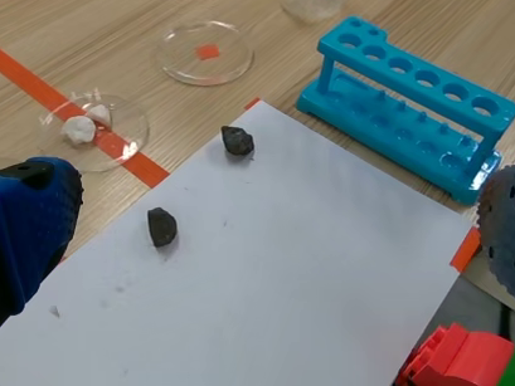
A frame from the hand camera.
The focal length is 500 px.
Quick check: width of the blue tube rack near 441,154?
Around 7.6 centimetres across.
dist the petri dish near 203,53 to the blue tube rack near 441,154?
Close to 23.4 centimetres.
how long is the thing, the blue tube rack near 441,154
I'd put the blue tube rack near 441,154 at 16.1 centimetres.
